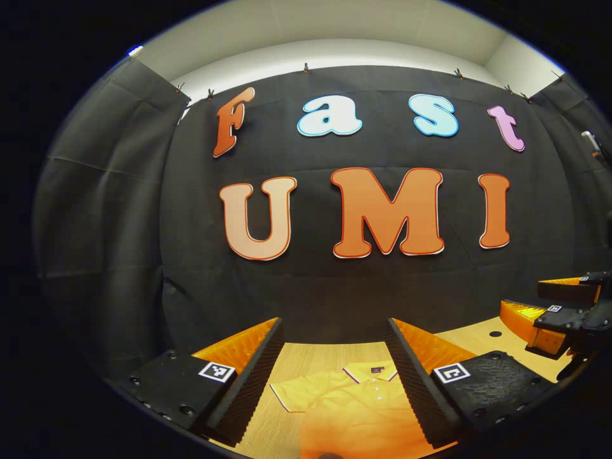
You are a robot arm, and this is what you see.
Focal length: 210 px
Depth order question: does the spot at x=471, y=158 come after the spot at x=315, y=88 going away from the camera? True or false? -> False
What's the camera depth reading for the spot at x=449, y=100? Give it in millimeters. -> About 535 millimetres
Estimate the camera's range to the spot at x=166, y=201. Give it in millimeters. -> About 785 millimetres
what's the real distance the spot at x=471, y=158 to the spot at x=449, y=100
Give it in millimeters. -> About 334 millimetres
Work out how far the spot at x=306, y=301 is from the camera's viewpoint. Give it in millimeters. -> About 676 millimetres
